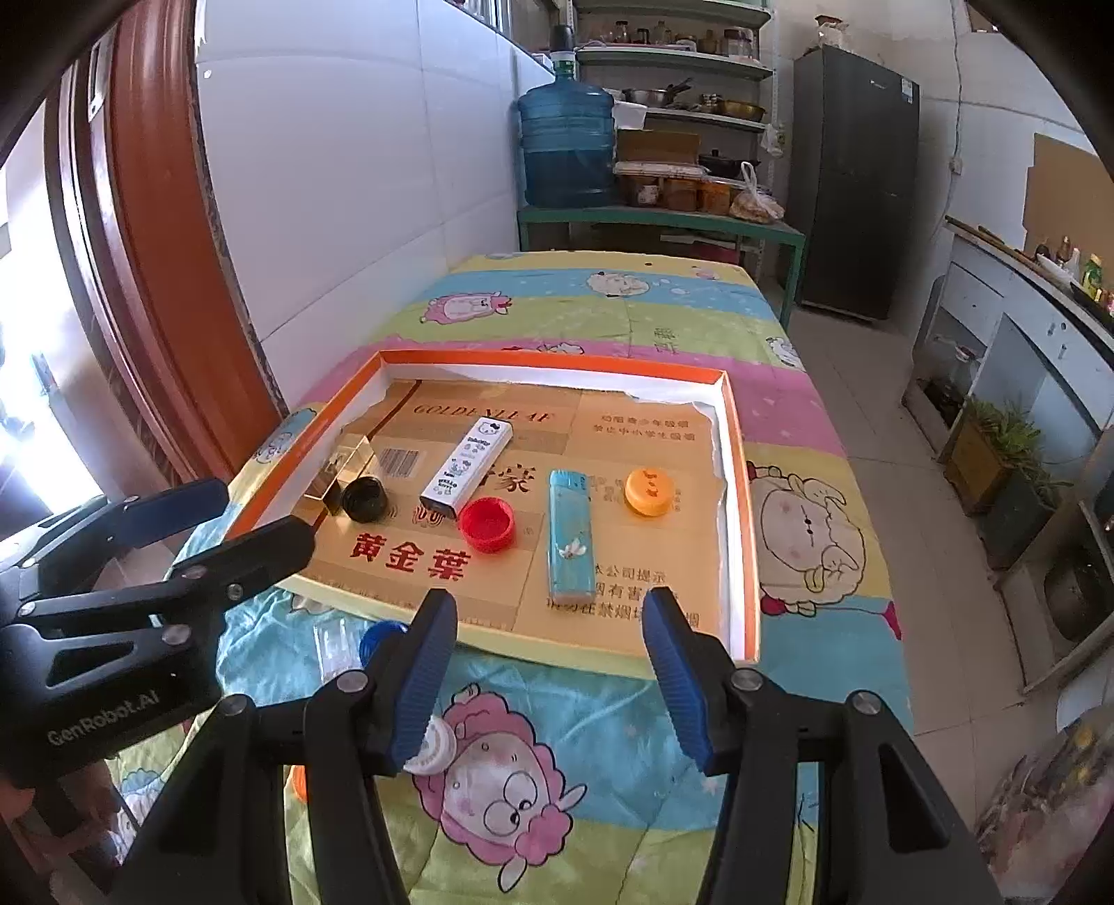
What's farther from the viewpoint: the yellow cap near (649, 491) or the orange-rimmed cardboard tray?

the yellow cap

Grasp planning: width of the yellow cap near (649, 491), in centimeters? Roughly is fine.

3 centimeters

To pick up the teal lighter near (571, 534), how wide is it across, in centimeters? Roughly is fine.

2 centimeters

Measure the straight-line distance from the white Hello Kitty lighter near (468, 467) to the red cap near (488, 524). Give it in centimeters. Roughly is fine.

4 centimeters

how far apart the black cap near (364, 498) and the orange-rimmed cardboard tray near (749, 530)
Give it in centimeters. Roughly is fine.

23 centimeters

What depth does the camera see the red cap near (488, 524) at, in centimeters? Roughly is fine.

24 centimeters

